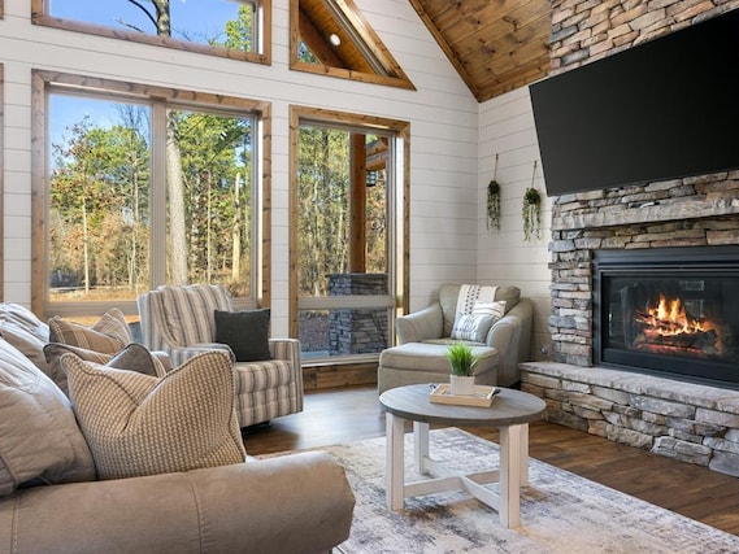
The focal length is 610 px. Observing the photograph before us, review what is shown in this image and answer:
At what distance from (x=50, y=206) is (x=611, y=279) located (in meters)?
3.97

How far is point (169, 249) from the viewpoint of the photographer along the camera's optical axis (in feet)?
15.6

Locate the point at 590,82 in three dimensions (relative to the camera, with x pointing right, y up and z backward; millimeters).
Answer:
(1378, 1217, -3870)

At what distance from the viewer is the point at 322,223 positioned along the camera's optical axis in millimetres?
5374

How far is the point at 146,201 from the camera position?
4659 millimetres

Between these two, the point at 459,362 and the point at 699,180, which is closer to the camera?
the point at 459,362

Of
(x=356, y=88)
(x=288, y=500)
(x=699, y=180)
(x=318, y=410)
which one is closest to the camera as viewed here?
(x=288, y=500)

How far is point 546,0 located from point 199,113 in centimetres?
281

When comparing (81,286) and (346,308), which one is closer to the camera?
(81,286)

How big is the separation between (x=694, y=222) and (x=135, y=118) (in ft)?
12.8

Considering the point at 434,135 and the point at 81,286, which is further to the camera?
the point at 434,135

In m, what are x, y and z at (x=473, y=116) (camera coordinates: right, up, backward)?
(1.00, 1.56, -5.96)

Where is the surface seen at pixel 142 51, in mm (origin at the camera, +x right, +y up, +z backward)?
(-1678, 1668, -4484)

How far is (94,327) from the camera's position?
2.28 meters

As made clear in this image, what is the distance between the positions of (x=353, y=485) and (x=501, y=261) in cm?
328

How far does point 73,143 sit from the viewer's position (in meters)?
4.40

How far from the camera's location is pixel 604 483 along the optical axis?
2.96 m

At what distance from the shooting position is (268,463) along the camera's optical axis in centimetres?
121

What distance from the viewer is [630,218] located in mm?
3843

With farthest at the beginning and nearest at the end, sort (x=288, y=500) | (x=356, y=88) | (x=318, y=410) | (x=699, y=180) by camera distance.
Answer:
(x=356, y=88)
(x=318, y=410)
(x=699, y=180)
(x=288, y=500)

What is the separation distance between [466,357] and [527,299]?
273cm

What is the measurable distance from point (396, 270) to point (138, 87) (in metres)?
2.66

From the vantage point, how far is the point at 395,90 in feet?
18.1
